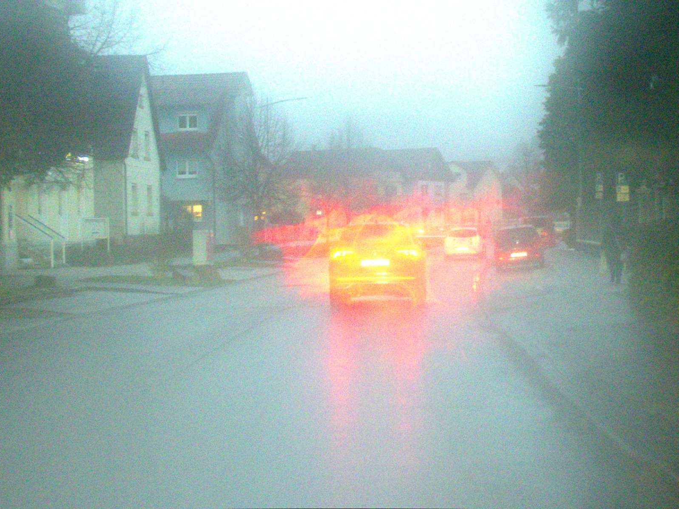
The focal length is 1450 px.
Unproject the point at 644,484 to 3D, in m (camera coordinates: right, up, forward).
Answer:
(1.78, -1.33, 8.50)

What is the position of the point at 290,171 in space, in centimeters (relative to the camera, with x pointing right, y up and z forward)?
(-236, 397, 7006)

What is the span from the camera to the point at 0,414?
1167 centimetres

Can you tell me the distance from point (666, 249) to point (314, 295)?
7.45 m

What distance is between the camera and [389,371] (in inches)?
1043

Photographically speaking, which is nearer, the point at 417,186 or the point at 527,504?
the point at 527,504

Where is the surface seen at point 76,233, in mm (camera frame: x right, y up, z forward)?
(-10985, 895, 60668)

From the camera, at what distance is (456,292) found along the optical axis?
26.5m

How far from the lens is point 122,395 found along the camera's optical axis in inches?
505

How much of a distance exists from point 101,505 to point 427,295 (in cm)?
1898

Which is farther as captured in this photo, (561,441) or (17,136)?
(17,136)

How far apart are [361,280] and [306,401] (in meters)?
14.2

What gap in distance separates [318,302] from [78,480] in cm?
1827

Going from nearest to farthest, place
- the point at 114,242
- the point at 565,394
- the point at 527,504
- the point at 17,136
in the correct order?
the point at 527,504 < the point at 565,394 < the point at 17,136 < the point at 114,242

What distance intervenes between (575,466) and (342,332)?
17.5m

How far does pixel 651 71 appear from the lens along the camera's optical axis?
1743 cm

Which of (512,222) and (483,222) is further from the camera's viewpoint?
(483,222)

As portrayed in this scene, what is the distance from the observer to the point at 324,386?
45.3ft

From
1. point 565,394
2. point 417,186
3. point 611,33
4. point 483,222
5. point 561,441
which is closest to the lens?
point 561,441

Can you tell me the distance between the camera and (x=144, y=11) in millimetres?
32932

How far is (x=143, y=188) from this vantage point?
6977 centimetres

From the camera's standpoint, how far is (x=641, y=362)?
14.6 meters

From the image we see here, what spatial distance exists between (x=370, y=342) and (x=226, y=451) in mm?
16829
